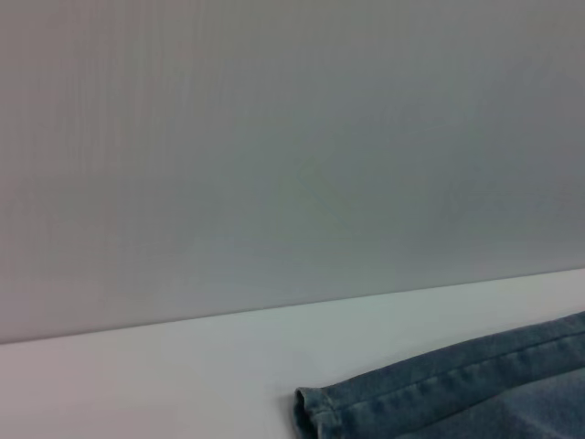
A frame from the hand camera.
**How far away from the viewer does the point at 224,96 sit, in inches?**
10.1 inches.

**How far away from the viewer does the point at 181,309 sit, in inches?**
13.5 inches.

**How far away from the viewer does the point at 165,211 sit, in inches?**
11.4 inches.

**How far away from the viewer does the point at 399,413 sit, in inches?**
12.5 inches.

